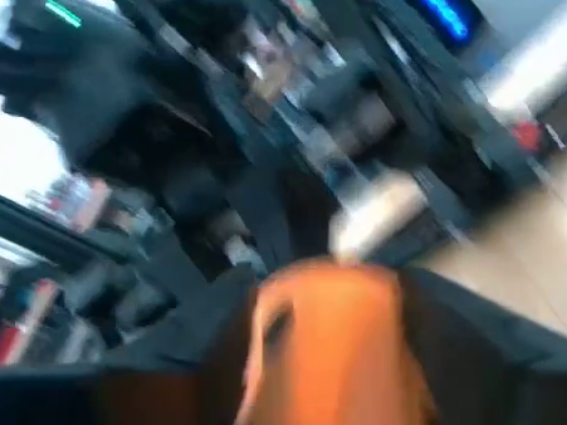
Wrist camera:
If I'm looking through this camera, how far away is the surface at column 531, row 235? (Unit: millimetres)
~384 millimetres.
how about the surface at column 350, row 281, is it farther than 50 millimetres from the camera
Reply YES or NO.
YES.
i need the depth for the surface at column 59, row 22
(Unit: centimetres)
~16.3 centimetres.
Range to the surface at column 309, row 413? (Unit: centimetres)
~8.6 centimetres.
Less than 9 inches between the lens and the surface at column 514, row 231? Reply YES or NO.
NO.
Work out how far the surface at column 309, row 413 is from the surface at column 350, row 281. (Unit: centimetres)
~3.1 centimetres.
